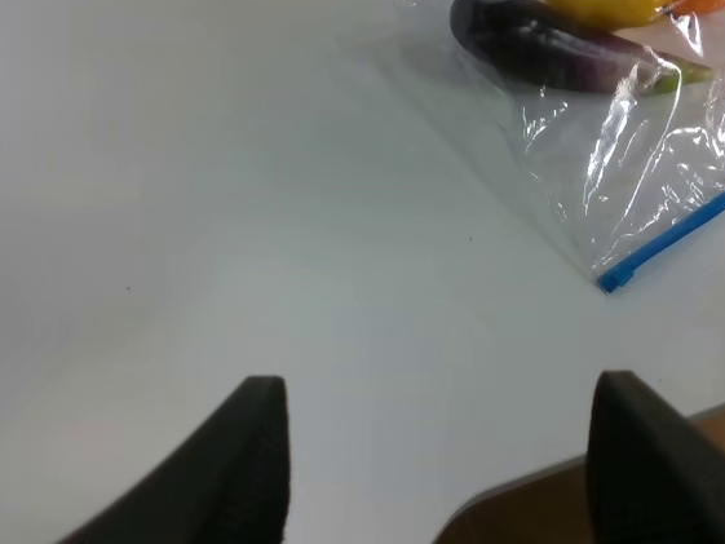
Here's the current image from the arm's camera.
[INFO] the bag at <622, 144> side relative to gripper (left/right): Right
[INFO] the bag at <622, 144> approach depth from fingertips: 382 mm
